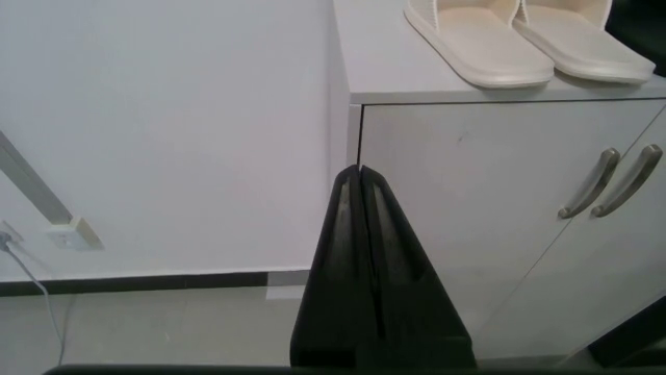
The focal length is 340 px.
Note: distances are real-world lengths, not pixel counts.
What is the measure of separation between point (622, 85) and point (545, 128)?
51mm

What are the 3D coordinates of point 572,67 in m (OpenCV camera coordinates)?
(0.155, -0.079, 0.214)

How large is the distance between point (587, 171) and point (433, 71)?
0.167 meters

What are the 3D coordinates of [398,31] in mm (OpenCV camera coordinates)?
(55, -128, 270)

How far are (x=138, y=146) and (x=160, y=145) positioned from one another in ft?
0.108

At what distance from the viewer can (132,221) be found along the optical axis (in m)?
0.641

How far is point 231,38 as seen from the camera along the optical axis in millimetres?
428

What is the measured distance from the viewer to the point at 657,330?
584 millimetres

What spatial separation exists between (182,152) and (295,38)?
0.837 ft

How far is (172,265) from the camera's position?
74.7 cm

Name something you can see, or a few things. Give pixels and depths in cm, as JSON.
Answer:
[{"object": "cream slippers", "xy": [489, 47], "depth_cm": 22.9}]

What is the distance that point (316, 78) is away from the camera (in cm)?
46.4

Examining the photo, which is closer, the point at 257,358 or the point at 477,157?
the point at 477,157

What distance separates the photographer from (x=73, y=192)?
1.910 ft

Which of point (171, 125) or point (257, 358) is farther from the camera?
point (257, 358)

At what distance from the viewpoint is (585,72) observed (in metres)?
0.211

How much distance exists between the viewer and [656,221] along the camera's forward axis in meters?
0.347

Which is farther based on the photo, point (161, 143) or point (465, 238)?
point (161, 143)
